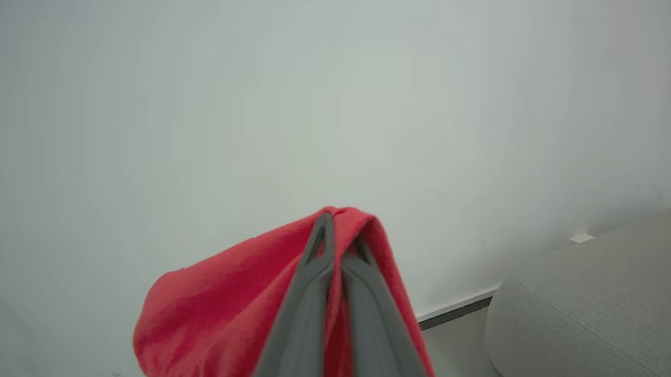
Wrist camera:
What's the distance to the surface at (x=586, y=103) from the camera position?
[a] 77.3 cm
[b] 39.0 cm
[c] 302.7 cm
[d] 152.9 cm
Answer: a
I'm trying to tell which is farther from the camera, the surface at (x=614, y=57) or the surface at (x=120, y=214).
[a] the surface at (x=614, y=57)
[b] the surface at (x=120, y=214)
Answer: a
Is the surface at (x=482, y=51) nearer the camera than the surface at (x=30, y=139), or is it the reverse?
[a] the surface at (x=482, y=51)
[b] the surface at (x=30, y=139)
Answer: b
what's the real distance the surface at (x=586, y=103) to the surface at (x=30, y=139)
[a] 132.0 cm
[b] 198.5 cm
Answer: a
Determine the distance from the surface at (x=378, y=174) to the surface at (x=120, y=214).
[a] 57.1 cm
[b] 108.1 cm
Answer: a
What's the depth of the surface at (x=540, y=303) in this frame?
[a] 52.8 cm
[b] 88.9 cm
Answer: a
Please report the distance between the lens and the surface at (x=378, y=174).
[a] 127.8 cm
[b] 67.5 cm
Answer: b
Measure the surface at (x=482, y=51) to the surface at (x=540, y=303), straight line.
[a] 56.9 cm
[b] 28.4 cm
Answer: a
